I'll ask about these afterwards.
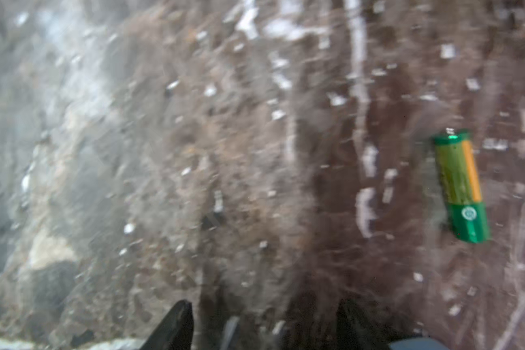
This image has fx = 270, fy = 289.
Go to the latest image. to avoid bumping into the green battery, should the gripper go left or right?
Left.
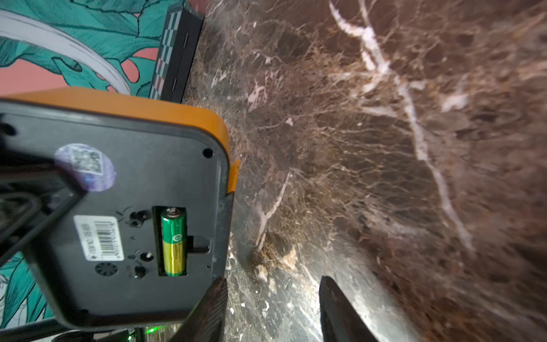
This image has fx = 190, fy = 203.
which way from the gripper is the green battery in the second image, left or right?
Left.
